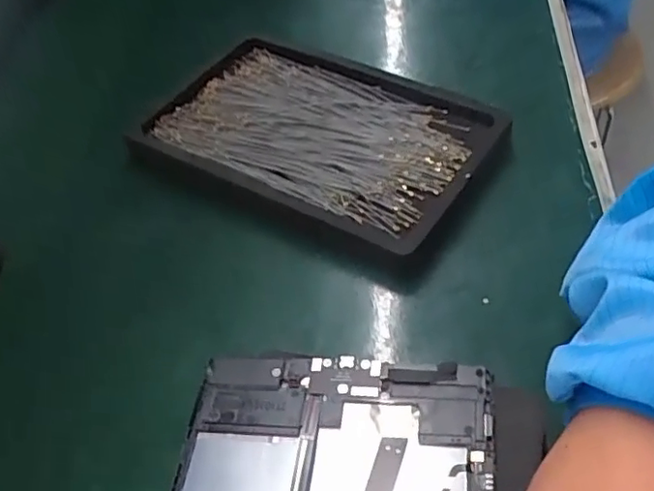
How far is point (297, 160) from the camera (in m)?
0.433
